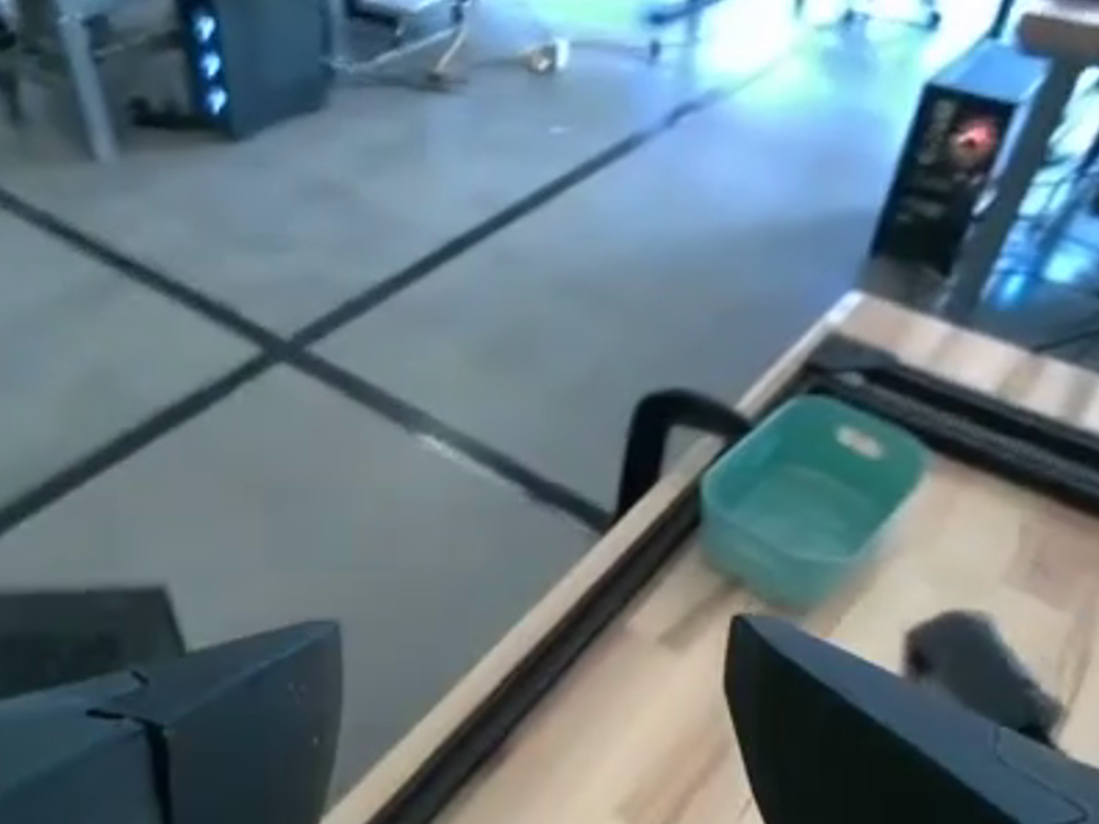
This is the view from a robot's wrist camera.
> If the image centre were the origin and the x-axis pointed left, would the teal tray @ 808,489's x value be positive or negative?
negative
> Where should a robot be, left or right of the teal tray @ 808,489, to pull it away from the side edge of the picture it's nearest?
left
